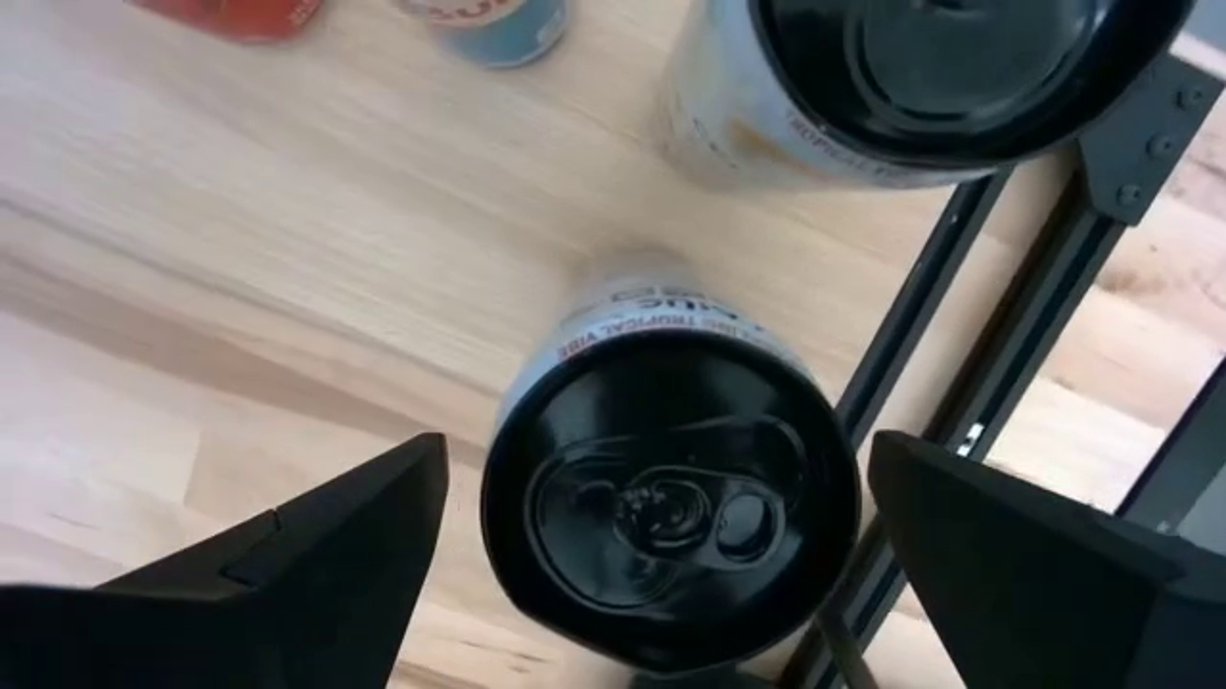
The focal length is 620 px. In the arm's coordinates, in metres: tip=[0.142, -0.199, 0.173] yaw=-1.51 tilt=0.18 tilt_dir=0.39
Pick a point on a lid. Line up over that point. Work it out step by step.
Lid: at (671, 490)
Going straight down, the gripper lands at: (669, 451)
Gap right in the image ≈ 0.001 m
Gap up in the image ≈ -0.004 m
Image right, in the arm's axes = (cos(yaw), sin(yaw)) = (cos(-1.51), sin(-1.51)) = (0.061, -0.998)
Image up, in the arm's axes = (-sin(yaw), cos(yaw)) = (0.998, 0.061)
Move = gap right × image right + gap up × image up = 0.001 × (0.061, -0.998) + (-0.004) × (0.998, 0.061) = (-0.004, -0.001) m
New position = tip + move = (0.142, -0.199) + (-0.004, -0.001) = (0.138, -0.200) m
Length of the move = √((-0.004)² + (-0.001)²) = 0.004 m
Lined up already (within 0.02 m)? 0.004 < 0.02, so yes
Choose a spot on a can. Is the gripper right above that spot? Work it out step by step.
Can: at (500, 31)
Going straight down, the gripper lands at: (669, 451)
Gap right in the image ≈ -0.045 m
Gap up in the image ≈ 0.092 m
Image right, in the arm's axes = (cos(yaw), sin(yaw)) = (cos(-1.51), sin(-1.51)) = (0.061, -0.998)
Image up, in the arm's axes = (-sin(yaw), cos(yaw)) = (0.998, 0.061)
Move = gap right × image right + gap up × image up = -0.045 × (0.061, -0.998) + 0.092 × (0.998, 0.061) = (0.089, 0.051) m
New position = tip + move = (0.142, -0.199) + (0.089, 0.051) = (0.231, -0.148) m
Length of the move = √(0.089² + 0.051²) = 0.103 m
Lined up (within 0.02 m)? 0.103 ≥ 0.02, so no
